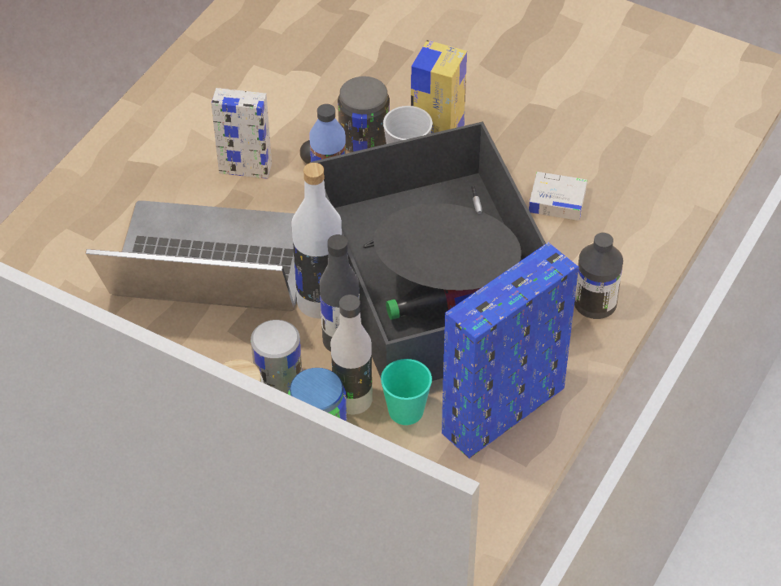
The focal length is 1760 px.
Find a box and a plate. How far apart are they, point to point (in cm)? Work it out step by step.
Box: pixel (242, 133), depth: about 293.5 cm
Plate: pixel (446, 246), depth: about 278.4 cm
Difference in the image plane: about 38.7 cm
Depth difference = 293.5 - 278.4 = 15.1 cm
Total distance = sqrt(difference in the image plane^2 + depth difference^2) = sqrt(38.7^2 + 15.1^2) = 41.5 cm
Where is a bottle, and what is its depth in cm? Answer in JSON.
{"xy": [312, 239], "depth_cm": 267.0}
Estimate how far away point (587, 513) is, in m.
2.431
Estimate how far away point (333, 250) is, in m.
2.602
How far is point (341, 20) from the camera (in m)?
3.273
